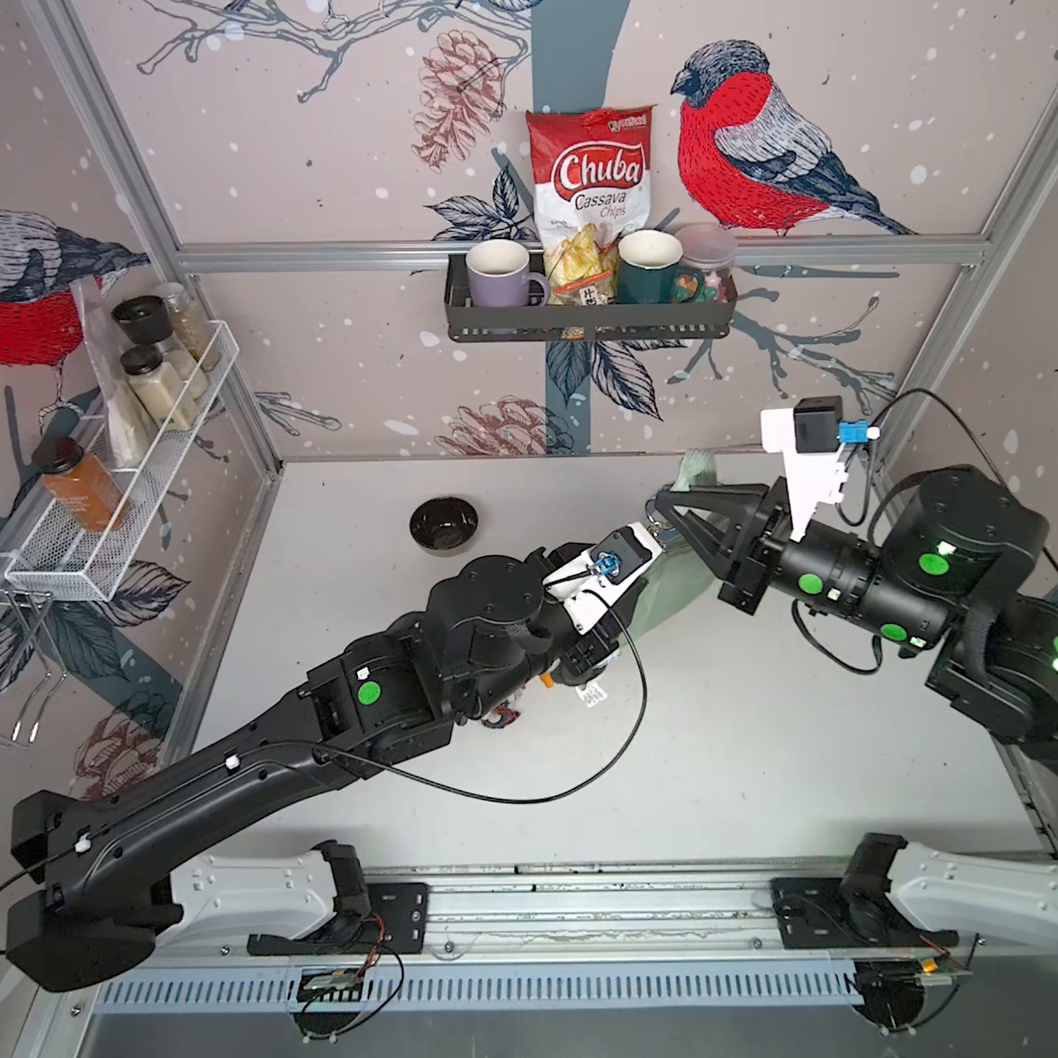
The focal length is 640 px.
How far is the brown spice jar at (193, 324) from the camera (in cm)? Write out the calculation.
Endpoints: (172, 282), (214, 366)
Actual size ≈ 12.0 cm
Size in the image = √((214 − 172)² + (366 − 282)²) = 94 px
Distance from the camera = focal length × actual size ÷ size in the image = 640 × 12.0 ÷ 94 = 81.7 cm
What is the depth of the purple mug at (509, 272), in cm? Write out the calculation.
Endpoints: (509, 239), (509, 306)
Actual size ≈ 9.0 cm
Size in the image = 306 − 239 = 67 px
Distance from the camera = focal length × actual size ÷ size in the image = 640 × 9.0 ÷ 67 = 86.0 cm
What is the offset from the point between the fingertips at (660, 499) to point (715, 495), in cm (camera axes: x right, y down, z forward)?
3.5, -0.2, -2.8
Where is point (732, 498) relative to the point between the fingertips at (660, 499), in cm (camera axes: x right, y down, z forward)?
4.5, 0.0, -3.7
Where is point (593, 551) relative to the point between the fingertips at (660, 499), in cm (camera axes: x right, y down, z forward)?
-5.6, 3.8, -4.3
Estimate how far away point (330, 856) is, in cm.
65.3
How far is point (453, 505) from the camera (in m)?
1.093
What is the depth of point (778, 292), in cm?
105.1
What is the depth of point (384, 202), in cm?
92.0
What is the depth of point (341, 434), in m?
1.234
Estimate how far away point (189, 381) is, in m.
0.822
